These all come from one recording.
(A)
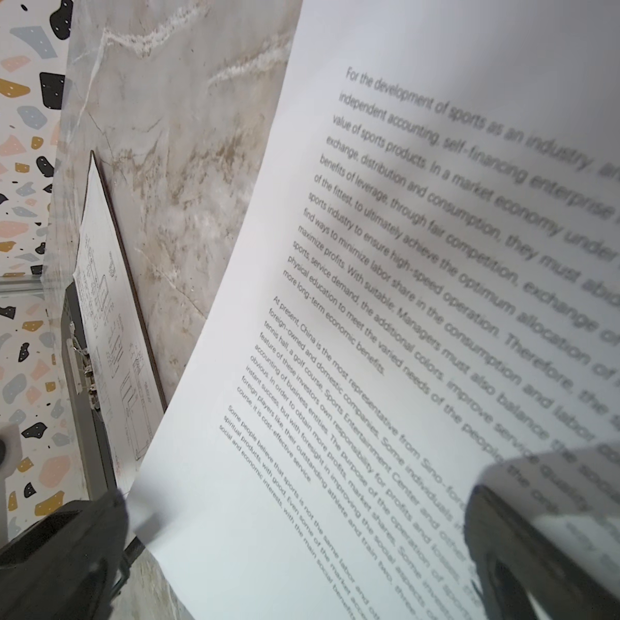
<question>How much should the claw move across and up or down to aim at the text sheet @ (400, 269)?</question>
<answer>Right: 3.3cm, up: 4.9cm.</answer>
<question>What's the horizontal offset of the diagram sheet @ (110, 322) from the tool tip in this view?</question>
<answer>Left: 19.3cm.</answer>
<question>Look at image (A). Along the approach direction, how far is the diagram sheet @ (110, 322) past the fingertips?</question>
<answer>Roughly 25.7cm.</answer>
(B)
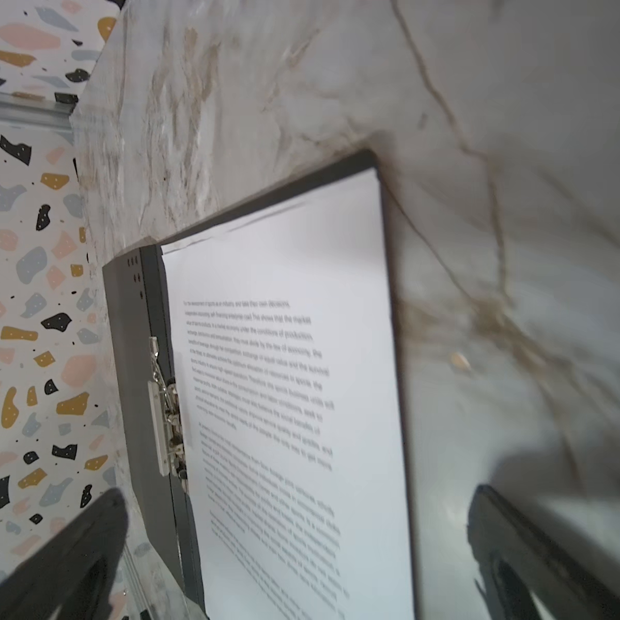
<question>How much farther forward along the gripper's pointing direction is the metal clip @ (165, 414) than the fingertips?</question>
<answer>Roughly 16.1cm.</answer>
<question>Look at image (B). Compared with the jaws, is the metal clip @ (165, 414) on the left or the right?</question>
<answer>Left.</answer>
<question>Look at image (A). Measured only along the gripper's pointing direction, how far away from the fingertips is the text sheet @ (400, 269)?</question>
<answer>Roughly 3.8cm.</answer>
